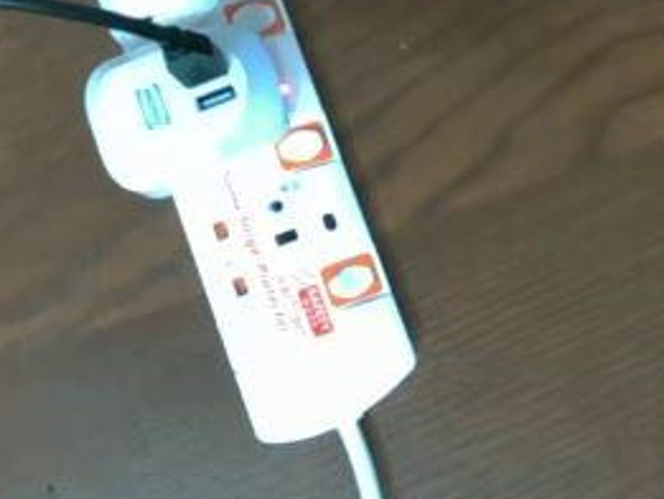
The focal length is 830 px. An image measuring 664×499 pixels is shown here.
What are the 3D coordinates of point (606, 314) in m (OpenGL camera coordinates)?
(0.106, -0.025, -0.328)

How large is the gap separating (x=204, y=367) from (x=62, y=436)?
6.4 cm

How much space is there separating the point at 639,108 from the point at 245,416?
201 mm

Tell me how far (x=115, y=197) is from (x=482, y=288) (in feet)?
0.502

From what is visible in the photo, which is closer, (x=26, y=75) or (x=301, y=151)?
(x=301, y=151)

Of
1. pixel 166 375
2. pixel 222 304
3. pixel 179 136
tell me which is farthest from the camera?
pixel 166 375

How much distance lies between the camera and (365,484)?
318 mm

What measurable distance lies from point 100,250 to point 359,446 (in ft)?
0.426

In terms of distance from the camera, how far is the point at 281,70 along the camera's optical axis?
1.028 feet

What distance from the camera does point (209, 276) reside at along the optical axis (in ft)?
1.015

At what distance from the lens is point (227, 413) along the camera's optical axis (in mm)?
329

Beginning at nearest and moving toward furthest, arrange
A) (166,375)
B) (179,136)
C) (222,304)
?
(179,136) < (222,304) < (166,375)

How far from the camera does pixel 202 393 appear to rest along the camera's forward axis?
1.080 feet

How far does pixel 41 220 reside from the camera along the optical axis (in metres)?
0.336

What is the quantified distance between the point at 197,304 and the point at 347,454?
84 mm

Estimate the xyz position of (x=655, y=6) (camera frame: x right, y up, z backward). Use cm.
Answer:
(13.2, 10.0, -34.2)

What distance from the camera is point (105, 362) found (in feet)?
1.085

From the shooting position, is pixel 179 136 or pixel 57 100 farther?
pixel 57 100

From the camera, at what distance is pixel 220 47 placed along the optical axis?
0.911 feet

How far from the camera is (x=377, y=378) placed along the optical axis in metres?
0.306

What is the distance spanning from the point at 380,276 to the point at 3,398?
16.0cm

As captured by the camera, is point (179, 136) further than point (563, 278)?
No

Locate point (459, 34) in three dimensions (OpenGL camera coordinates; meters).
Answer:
(0.052, 0.089, -0.343)
